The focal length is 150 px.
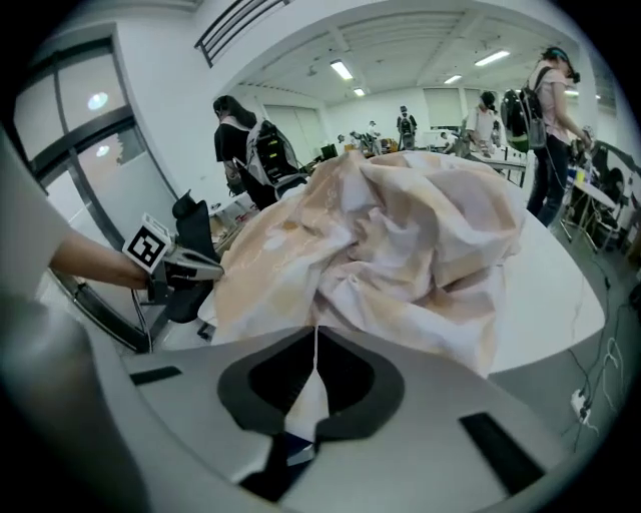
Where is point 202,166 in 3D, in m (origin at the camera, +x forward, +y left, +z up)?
(1.714, 1.670, 1.261)

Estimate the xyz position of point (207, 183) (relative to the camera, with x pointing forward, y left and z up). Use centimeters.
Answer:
(181.6, 160.3, 101.8)

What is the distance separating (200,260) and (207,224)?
1003mm

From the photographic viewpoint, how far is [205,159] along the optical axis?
68.12 inches

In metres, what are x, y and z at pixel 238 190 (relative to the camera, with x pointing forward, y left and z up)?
(1.778, 1.035, 0.823)

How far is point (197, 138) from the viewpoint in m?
1.545

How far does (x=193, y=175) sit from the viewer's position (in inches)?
64.03

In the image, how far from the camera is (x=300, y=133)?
401.0 cm

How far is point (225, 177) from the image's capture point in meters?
2.039

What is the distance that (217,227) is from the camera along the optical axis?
1.674m

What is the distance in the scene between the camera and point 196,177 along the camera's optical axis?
1.668 m

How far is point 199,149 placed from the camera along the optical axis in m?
1.617

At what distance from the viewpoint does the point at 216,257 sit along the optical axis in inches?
44.25
